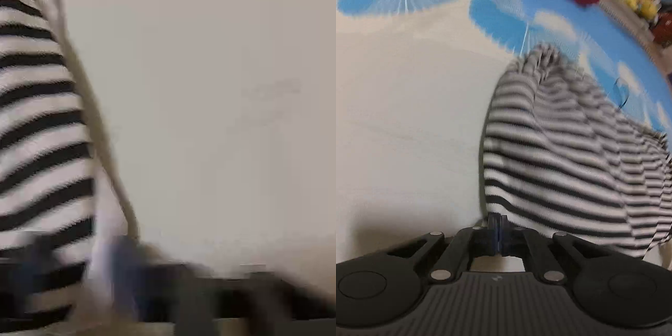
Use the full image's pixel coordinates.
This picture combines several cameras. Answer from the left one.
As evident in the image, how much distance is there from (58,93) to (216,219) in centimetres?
9.3

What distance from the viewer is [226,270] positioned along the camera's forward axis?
0.185 m

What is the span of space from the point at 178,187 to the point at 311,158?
7.1 centimetres

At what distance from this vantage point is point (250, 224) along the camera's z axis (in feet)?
0.625

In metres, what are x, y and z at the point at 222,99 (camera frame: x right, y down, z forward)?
(0.030, -0.035, 0.209)

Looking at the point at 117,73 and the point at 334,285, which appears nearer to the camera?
the point at 334,285

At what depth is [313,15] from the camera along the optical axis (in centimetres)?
22.1

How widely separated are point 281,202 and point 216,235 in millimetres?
36

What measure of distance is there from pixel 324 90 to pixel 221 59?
5.9cm

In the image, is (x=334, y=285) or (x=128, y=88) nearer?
(x=334, y=285)

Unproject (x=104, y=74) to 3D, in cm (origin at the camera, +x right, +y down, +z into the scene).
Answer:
(-3.4, -5.2, 21.7)

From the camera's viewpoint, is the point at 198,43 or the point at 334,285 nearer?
the point at 334,285

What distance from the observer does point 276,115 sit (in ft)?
0.672

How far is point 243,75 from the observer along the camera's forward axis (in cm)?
21.2

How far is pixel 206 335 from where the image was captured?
0.070 m

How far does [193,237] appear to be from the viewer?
190 millimetres

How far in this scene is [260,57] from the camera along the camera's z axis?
215 mm
